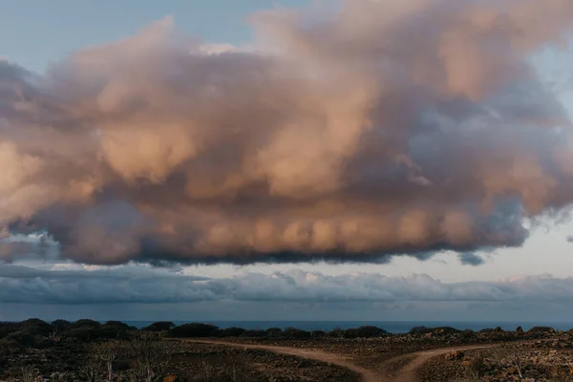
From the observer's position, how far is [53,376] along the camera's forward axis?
40.7 m

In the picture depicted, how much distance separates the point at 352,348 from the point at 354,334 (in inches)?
719

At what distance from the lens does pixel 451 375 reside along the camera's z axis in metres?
40.9

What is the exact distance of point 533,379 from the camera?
126 feet

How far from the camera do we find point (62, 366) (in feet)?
151

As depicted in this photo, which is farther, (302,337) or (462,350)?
(302,337)

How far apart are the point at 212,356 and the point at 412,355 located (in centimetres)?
1841

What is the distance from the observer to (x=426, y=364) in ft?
149

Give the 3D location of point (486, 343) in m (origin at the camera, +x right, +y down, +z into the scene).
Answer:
(21.41, 16.30, 58.09)

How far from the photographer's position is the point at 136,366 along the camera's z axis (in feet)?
137

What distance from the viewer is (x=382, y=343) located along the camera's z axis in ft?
194

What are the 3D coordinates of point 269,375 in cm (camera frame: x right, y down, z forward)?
(-129, 1421, 4175)

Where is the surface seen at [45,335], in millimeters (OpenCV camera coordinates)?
(-29839, 17904, 67188)

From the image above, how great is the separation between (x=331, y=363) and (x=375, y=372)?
4.88 m

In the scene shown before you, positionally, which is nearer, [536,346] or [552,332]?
[536,346]

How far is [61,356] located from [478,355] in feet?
124

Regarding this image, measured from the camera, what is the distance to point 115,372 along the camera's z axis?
142 ft

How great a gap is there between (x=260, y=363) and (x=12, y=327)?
142 feet

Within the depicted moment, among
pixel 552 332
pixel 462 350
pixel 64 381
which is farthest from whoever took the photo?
pixel 552 332

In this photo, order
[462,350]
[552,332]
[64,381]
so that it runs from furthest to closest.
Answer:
[552,332] > [462,350] > [64,381]

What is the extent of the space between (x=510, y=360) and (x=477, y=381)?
13524 millimetres

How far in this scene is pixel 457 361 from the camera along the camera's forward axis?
1789 inches

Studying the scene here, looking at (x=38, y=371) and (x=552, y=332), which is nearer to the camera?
(x=38, y=371)
